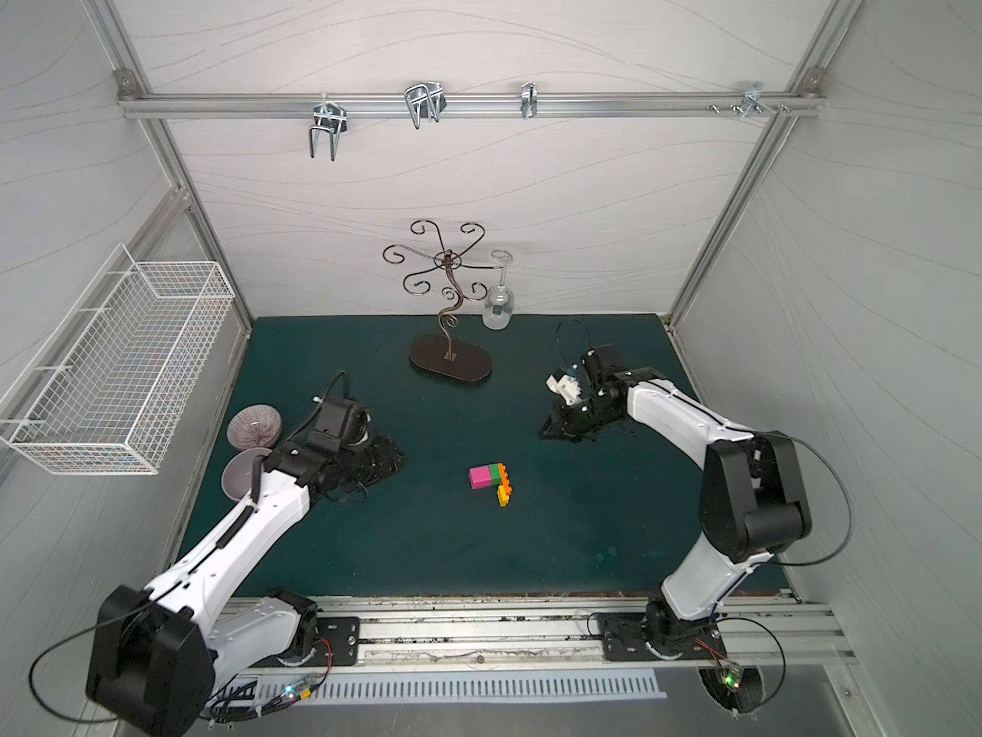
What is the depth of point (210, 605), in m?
0.42
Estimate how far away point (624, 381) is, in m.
0.69
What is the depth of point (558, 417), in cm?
81.7
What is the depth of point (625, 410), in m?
0.69
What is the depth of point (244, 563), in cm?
47.1
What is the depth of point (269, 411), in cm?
100.0
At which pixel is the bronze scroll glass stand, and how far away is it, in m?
(440, 355), 1.129 m
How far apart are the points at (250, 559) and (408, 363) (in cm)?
71.1
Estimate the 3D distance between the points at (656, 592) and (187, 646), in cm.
63.1
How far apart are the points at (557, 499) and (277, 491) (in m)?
0.58
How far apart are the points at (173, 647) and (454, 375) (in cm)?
81.2
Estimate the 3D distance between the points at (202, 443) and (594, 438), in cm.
87.3
